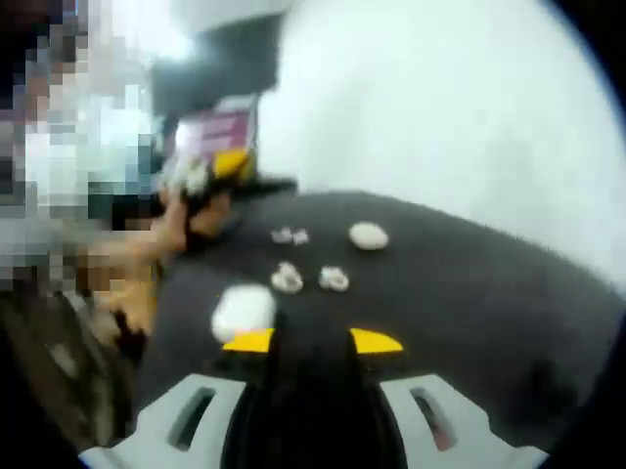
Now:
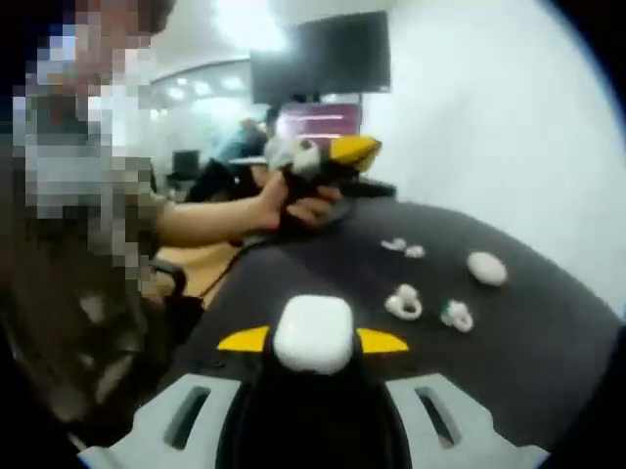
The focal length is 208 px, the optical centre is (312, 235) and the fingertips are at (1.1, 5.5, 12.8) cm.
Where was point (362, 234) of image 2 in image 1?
[255, 231]
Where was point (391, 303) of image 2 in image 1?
[277, 282]
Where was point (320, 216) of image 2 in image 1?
[217, 225]
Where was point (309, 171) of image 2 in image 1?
[200, 189]
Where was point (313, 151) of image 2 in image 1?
[202, 169]
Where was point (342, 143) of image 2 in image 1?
[223, 159]
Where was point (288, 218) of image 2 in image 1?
[191, 233]
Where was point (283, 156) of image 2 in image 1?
[178, 178]
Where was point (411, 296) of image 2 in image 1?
[290, 271]
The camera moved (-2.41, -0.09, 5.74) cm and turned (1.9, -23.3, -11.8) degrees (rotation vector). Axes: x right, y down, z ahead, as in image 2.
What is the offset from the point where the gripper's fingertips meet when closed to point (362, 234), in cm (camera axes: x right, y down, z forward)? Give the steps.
In image 1: (255, 231)
Lens distortion: too large to triangulate
Depth by eye ≈ 32.2 cm
Right of the camera ≈ 7.8 cm
Down from the camera ≈ -0.3 cm
From the fingertips = (right, down, depth) - fingertips = (7.8, -0.3, 32.2) - (1.1, 5.5, 12.8) = (6.7, -5.8, 19.4) cm
Would the fingertips close on that exact spot? no
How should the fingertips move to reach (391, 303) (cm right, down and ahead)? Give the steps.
In image 1: (277, 282)
Lens distortion: too large to triangulate
Depth by eye ≈ 14.6 cm
Right of the camera ≈ 6.1 cm
Down from the camera ≈ 5.2 cm
From the fingertips = (right, down, depth) - fingertips = (6.1, 5.2, 14.6) - (1.1, 5.5, 12.8) = (5.0, -0.3, 1.8) cm
Would the fingertips close on that exact spot? no
